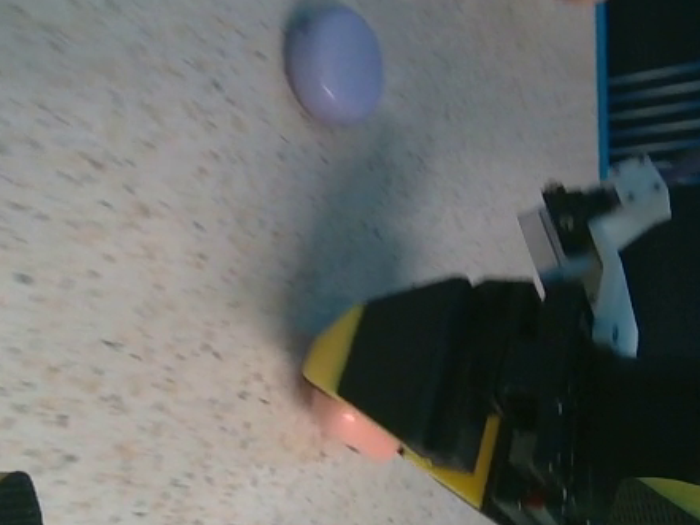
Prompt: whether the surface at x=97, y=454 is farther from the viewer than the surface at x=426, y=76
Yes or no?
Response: no

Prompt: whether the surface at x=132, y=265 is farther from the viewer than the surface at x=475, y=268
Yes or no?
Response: no

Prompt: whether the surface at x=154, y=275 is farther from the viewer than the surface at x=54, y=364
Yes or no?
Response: yes

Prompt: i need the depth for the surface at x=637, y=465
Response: around 180 mm

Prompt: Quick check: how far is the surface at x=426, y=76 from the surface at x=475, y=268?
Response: around 120 mm

